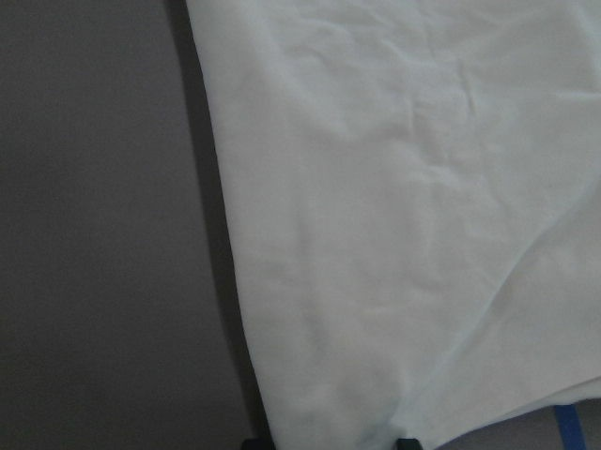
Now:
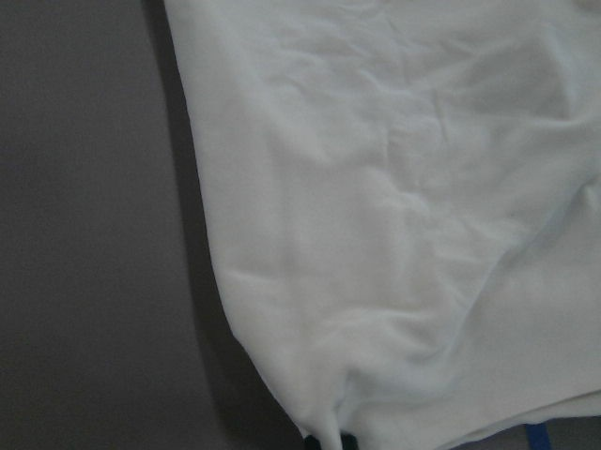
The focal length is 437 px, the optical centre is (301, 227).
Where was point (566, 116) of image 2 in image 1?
[596, 89]
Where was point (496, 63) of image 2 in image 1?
[523, 34]
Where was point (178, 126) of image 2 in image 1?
[196, 99]
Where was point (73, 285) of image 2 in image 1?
[90, 263]
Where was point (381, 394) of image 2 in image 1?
[411, 374]
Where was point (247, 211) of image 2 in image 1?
[269, 186]
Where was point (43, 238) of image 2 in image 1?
[58, 215]
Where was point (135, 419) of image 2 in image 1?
[156, 401]
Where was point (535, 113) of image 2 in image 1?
[564, 86]
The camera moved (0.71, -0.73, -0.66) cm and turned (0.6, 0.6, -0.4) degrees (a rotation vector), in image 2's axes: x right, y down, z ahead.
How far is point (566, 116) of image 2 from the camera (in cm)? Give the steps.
Match in image 1: (596, 89)
Lens distortion: small
With the camera's turn undone = (596, 89) rotated by (-0.6, -0.6, 0.4) degrees = (589, 97)
Disparity in x = 589 - 566 = 23 px
Pixels from centre = 589 - 301 = 288 px
Depth = (focal length * move right - pixels from centre * move ahead) / disparity = (437 * 0.71 - 288 * (-0.66)) / 23 = (310.27 - (-190.08)) / 23 = 500.35 / 23 = 21.8 cm
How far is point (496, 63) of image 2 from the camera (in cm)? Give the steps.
Match in image 1: (523, 34)
Lens distortion: small
With the camera's turn undone = (523, 34) rotated by (-0.6, -0.6, 0.4) degrees = (518, 42)
Disparity in x = 518 - 496 = 22 px
Pixels from centre = 518 - 301 = 217 px
Depth = (focal length * move right - pixels from centre * move ahead) / disparity = (437 * 0.71 - 217 * (-0.66)) / 22 = (310.27 - (-143.22)) / 22 = 453.49 / 22 = 20.6 cm
